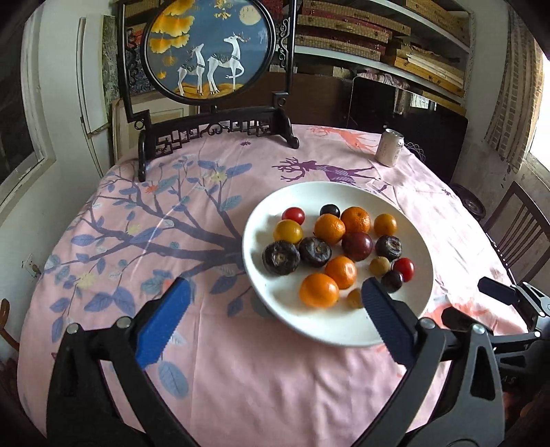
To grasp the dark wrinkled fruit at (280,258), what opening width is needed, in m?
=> 0.040 meters
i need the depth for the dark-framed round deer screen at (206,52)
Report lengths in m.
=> 0.332 meters
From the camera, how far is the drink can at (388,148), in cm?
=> 46.2 centimeters
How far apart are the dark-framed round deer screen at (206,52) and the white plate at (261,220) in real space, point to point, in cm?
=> 38.6 centimeters
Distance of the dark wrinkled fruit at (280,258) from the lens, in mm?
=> 227 millimeters
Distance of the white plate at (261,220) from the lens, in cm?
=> 27.7 centimeters
